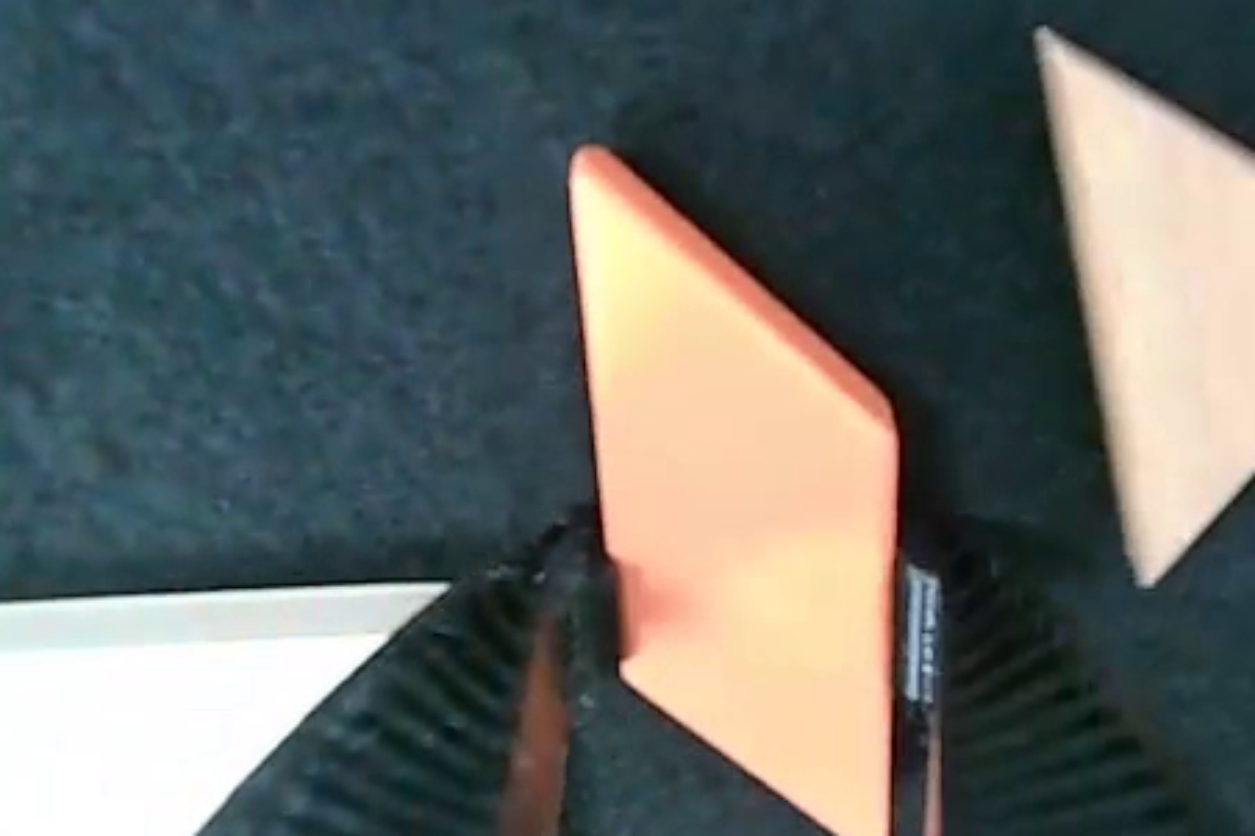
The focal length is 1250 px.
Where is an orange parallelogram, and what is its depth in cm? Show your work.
Pixel: (723, 484)
Edge pixels: (600, 517), (898, 487)
Size in the image = √((898 − 600)² + (517 − 487)²) = 300 px
True size ≈ 2.8 cm
Depth = focal length × true size ÷ size in the image = 1250 × 2.8 ÷ 300 = 11.7 cm
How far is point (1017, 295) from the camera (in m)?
0.106
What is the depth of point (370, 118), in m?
0.101
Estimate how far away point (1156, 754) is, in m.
0.095
